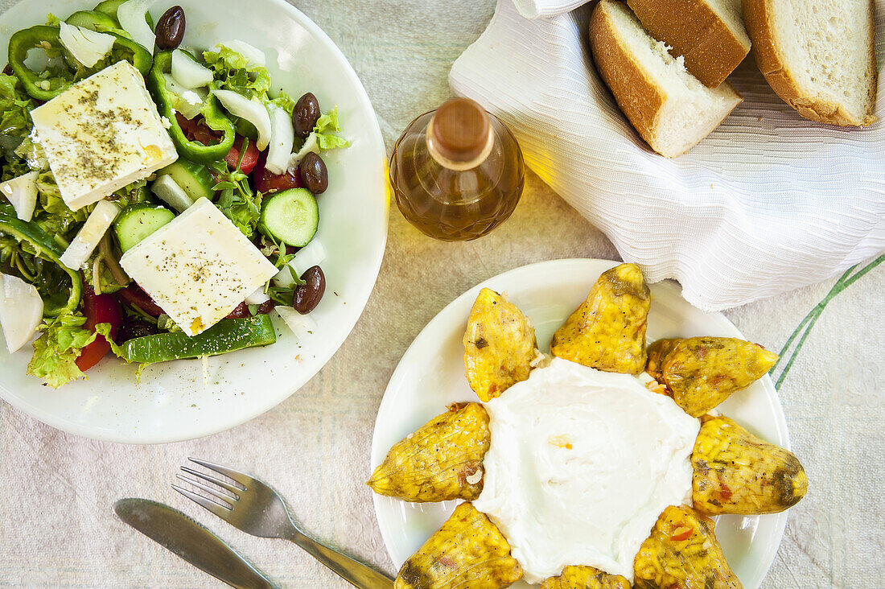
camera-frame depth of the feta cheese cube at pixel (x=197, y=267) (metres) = 0.427
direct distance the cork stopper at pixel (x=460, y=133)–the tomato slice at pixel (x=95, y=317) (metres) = 0.234
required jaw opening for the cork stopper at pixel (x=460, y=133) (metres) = 0.030
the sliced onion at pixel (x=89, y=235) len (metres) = 0.041
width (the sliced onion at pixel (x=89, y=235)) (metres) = 0.013
